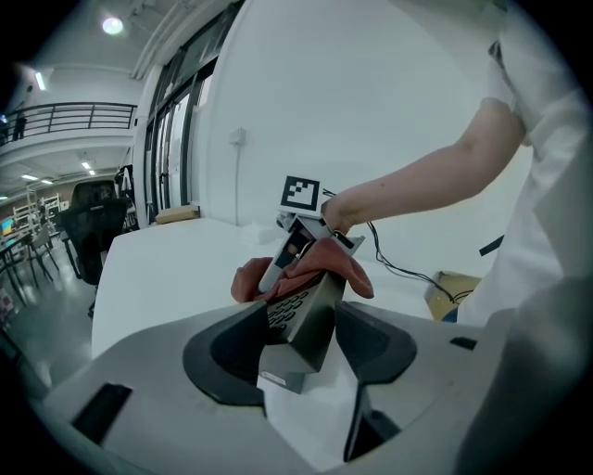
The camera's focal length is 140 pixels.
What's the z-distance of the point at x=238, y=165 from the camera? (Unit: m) 0.699 m
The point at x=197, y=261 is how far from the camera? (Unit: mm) 351 mm
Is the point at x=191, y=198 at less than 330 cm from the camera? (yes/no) Yes
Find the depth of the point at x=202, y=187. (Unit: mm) 841 mm
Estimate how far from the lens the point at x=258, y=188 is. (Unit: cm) 68.1 cm
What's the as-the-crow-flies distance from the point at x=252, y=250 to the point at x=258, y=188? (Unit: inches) 14.7 in
